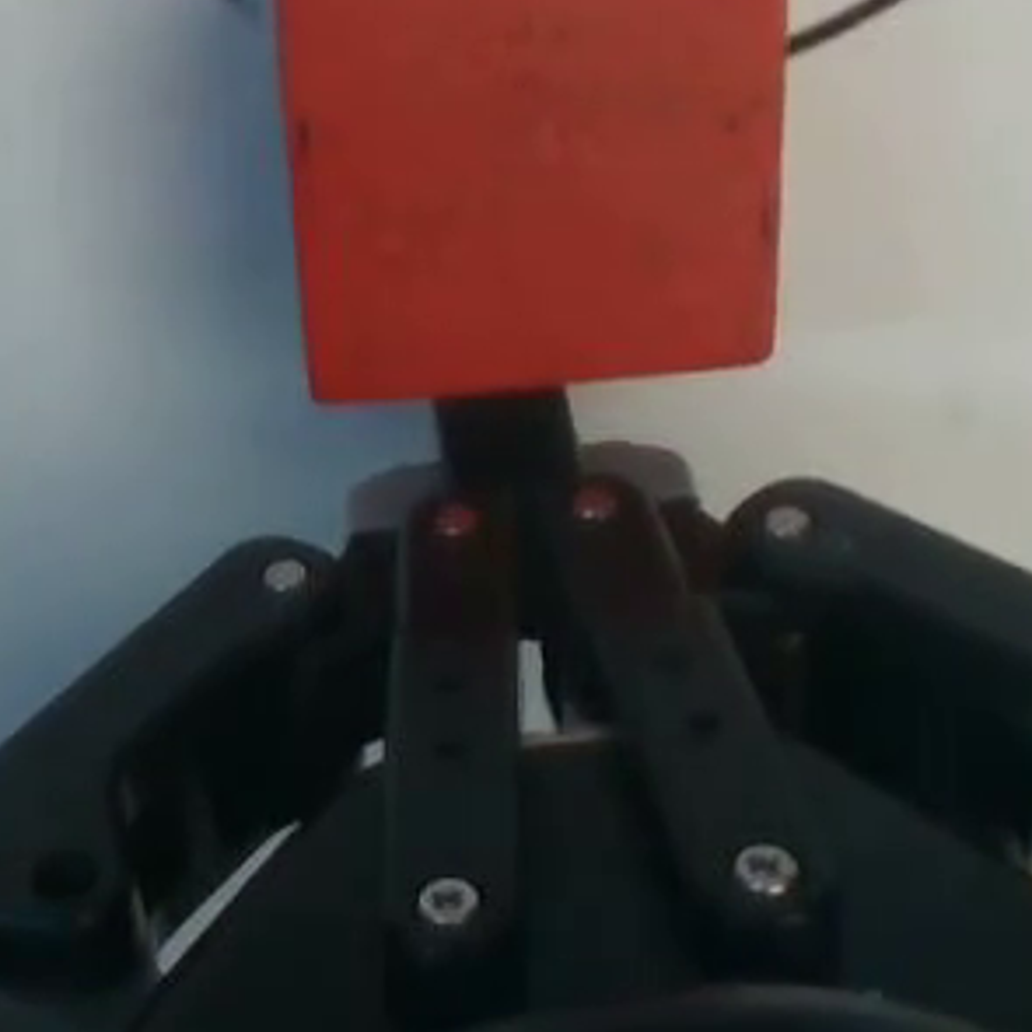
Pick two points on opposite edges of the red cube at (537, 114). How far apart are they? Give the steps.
True size ≈ 4.4 cm
Opposite edges: (287, 137), (782, 92)
Apparent size = √((782 − 287)² + (137 − 92)²) = 497 px
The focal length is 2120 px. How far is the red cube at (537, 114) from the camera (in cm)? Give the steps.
Distance from the camera = focal length × true size / apparent size = 2120 × 4.4 / 497 = 18.8 cm
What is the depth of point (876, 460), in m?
0.282
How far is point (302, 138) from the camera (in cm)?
19.6
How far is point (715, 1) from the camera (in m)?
0.187
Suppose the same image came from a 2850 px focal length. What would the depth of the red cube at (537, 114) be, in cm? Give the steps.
Distance from the camera = focal length × true size / apparent size = 2850 × 4.4 / 497 = 25.2 cm
